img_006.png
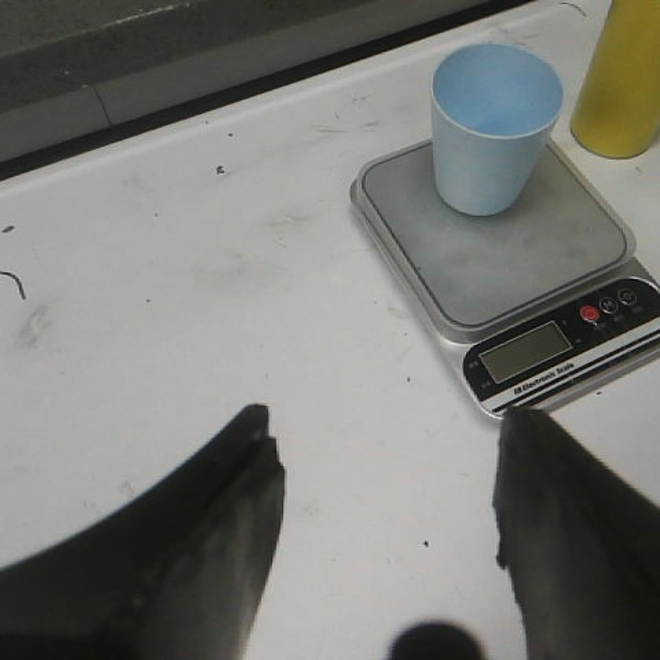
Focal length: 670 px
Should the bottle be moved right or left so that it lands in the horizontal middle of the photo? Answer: left
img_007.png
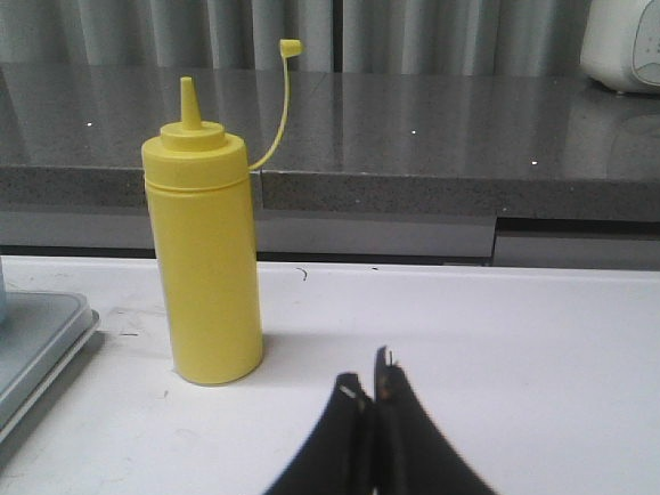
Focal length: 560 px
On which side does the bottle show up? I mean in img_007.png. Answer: left
